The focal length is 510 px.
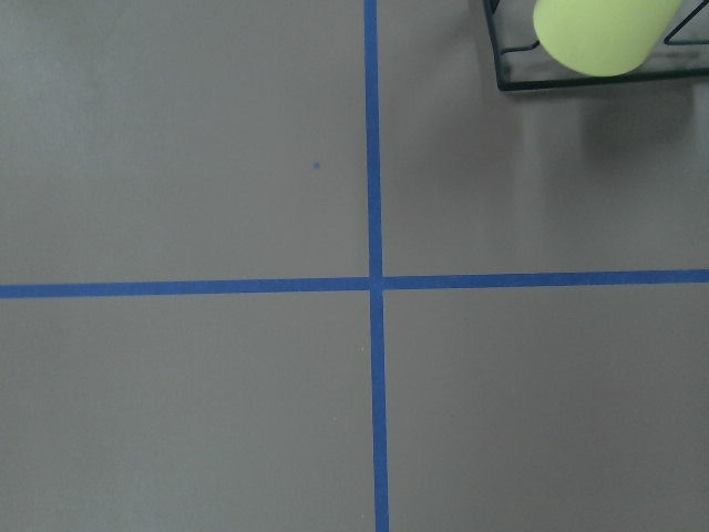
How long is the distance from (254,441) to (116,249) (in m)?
0.181

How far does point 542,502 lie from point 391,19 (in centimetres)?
38.9

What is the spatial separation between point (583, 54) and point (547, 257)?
150 mm

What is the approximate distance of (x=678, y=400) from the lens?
0.388m

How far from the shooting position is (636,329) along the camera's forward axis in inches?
15.40

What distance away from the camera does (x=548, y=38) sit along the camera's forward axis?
12.25 inches

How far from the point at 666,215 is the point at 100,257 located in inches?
17.25

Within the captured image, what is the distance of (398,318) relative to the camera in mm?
393

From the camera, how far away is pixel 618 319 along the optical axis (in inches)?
15.42

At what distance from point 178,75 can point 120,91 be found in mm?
48

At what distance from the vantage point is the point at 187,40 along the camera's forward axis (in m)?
0.407

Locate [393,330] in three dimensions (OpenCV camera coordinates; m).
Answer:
(0.030, 0.048, 0.392)

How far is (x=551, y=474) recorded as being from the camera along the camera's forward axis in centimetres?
38.5

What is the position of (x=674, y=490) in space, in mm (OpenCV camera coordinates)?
(240, 167, 384)

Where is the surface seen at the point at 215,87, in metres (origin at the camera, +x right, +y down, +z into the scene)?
(-0.109, -0.142, 0.404)

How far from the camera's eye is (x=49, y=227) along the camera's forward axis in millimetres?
399

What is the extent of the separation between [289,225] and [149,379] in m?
0.159

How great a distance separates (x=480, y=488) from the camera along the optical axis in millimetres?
385
